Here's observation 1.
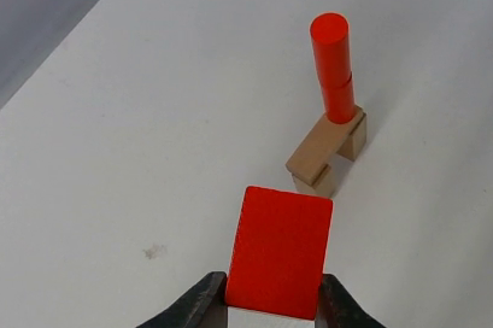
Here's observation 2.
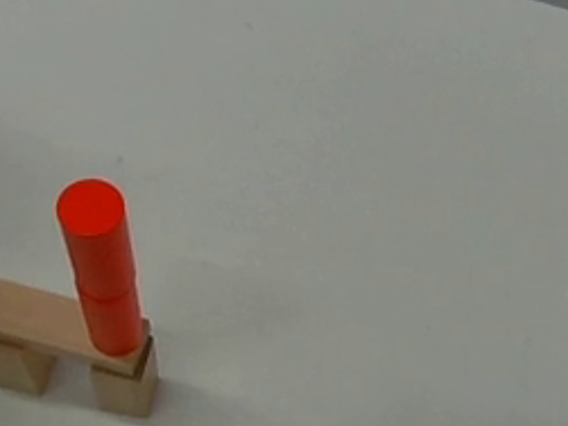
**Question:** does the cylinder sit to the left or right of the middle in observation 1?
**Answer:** Right

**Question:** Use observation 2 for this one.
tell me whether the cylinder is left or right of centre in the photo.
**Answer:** Left

